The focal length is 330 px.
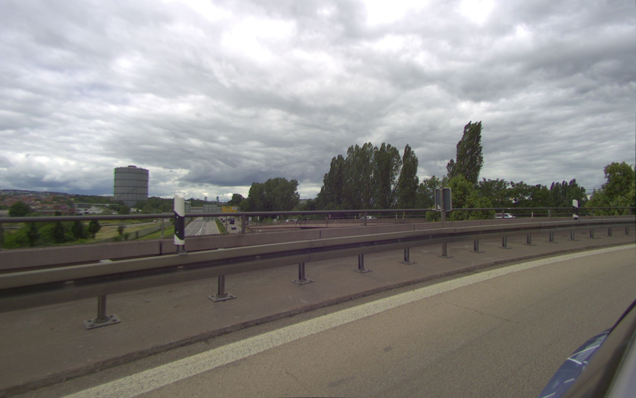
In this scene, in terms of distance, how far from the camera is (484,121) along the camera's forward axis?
5364 cm

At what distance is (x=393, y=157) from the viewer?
256 feet

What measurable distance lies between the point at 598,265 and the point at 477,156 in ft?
165

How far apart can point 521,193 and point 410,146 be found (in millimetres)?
26494

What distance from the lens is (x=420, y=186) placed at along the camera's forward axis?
6612 centimetres

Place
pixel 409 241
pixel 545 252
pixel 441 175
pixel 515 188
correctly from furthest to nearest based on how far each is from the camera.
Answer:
1. pixel 441 175
2. pixel 515 188
3. pixel 545 252
4. pixel 409 241

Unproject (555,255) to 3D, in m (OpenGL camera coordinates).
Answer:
(5.91, -1.42, -8.06)

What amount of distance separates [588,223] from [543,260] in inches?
191

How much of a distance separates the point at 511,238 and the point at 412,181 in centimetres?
5531

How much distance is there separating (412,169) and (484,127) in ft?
46.4

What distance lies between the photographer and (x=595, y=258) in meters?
7.83

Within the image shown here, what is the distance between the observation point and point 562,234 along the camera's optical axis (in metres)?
11.9

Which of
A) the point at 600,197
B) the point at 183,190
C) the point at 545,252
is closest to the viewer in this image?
the point at 183,190

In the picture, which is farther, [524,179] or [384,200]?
[384,200]

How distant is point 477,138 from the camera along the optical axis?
5345 cm

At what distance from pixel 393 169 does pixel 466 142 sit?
20.2 m

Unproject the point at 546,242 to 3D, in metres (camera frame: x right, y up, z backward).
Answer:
(6.96, -1.35, -9.85)

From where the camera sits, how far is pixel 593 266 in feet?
22.9

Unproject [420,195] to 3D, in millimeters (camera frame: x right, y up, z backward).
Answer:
(21130, -147, -64823)

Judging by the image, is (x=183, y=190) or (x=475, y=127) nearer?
(x=183, y=190)

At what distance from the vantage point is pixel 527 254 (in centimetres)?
782

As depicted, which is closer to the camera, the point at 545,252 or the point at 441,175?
the point at 545,252

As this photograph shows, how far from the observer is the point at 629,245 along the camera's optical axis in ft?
32.6
